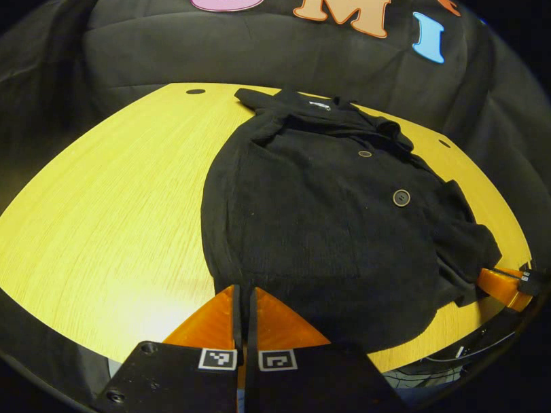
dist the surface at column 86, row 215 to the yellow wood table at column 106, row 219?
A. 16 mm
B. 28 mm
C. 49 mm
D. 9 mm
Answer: B
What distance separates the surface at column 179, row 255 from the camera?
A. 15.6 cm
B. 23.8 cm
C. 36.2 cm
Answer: A
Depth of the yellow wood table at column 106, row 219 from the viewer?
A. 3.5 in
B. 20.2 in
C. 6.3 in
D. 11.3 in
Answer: C
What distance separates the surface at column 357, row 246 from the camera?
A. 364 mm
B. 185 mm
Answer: B
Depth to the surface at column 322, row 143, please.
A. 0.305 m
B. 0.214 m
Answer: A
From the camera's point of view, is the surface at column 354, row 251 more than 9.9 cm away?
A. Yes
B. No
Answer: A
